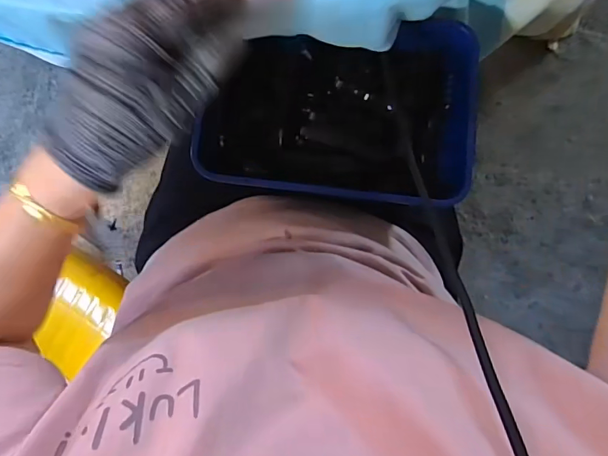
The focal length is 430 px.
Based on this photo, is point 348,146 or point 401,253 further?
point 401,253

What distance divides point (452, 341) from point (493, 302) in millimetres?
956

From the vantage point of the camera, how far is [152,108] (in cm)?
20.5

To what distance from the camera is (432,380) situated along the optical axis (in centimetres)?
24.0

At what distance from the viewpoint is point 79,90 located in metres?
0.197

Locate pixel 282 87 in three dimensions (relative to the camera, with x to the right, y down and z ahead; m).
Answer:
(-0.022, -0.134, 0.401)

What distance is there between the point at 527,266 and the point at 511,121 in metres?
0.355

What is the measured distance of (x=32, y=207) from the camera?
9.03 inches

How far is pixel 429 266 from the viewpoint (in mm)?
477

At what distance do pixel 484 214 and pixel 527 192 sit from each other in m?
0.117

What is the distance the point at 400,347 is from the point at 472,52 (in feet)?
0.934

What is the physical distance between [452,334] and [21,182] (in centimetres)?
26.3

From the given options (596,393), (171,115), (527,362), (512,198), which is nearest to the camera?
(171,115)

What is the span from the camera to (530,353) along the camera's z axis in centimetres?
26.5

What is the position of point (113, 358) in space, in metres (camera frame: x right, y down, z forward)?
(-0.123, 0.083, 0.275)

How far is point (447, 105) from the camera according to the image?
1.369 feet

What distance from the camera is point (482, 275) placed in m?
1.098

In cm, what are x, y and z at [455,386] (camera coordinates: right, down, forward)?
(7.5, 7.9, 23.9)

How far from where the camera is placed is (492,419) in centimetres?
22.4

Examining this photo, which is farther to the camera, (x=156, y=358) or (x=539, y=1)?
(x=539, y=1)

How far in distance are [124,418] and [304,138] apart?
27.4 cm

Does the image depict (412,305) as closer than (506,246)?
Yes

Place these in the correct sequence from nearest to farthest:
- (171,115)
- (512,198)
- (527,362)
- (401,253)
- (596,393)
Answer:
(171,115) < (596,393) < (527,362) < (401,253) < (512,198)
